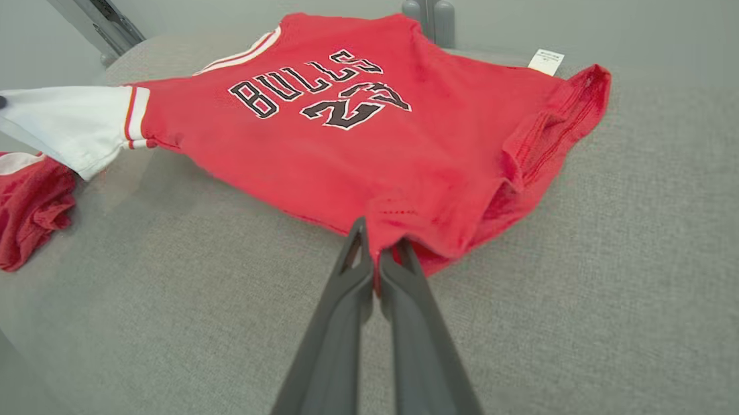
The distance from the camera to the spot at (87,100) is 28.5 centimetres.
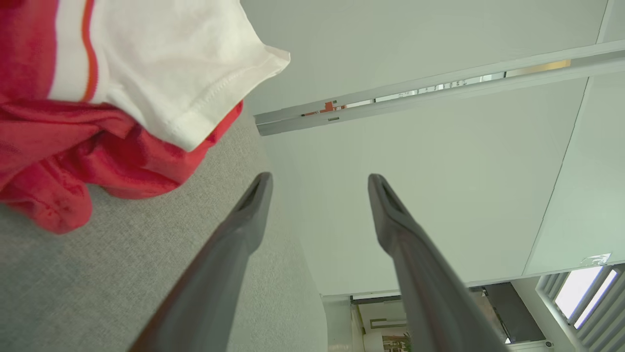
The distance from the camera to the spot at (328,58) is 66.3 centimetres.
